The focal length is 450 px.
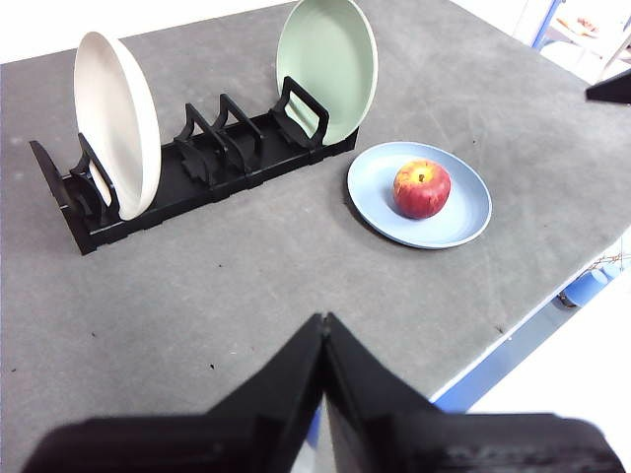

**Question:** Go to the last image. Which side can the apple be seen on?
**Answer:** Right.

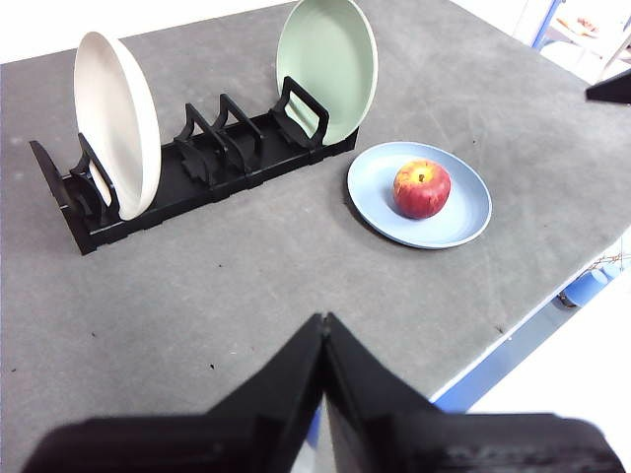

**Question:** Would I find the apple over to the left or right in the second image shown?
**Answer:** Right.

